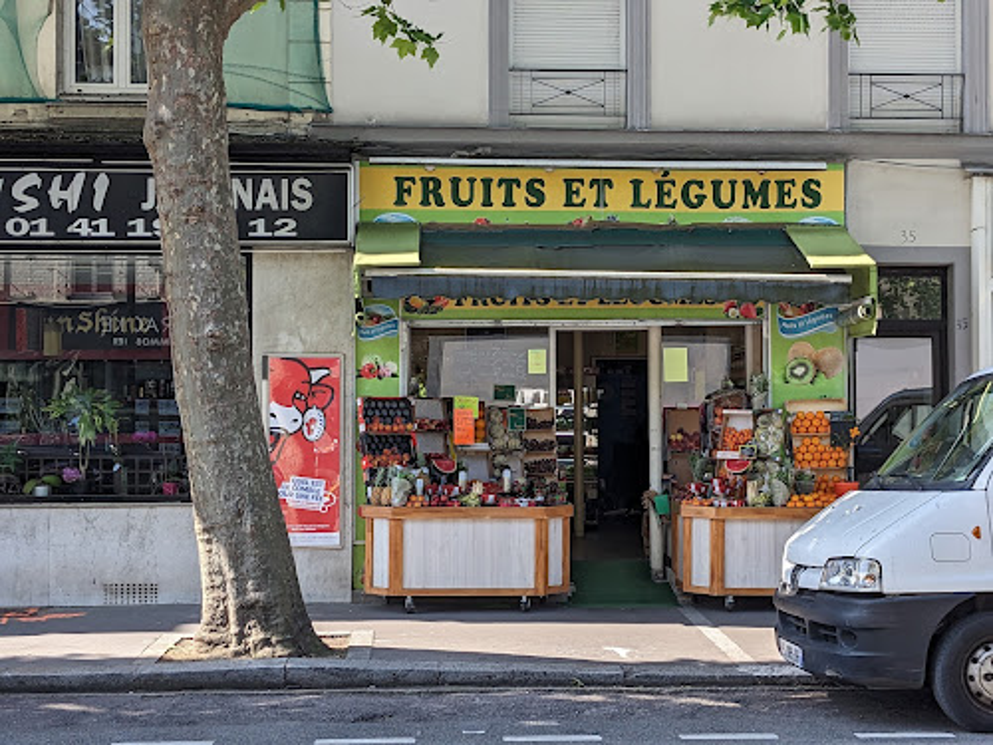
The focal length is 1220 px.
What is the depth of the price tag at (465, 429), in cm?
1134.4
